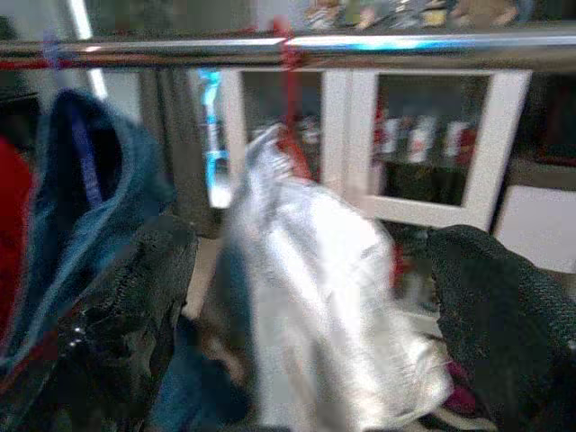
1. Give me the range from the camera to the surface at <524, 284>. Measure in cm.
It's roughly 6.7 cm from the lens.
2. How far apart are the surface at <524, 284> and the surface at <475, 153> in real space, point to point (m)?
About 0.862 m, straight-line.
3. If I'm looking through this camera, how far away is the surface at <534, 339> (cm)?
Approximately 6.3 cm.
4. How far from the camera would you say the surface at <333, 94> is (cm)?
It's 87.2 cm away.
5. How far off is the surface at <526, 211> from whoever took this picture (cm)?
Close to 84.2 cm.
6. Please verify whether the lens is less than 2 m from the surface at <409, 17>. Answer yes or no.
yes
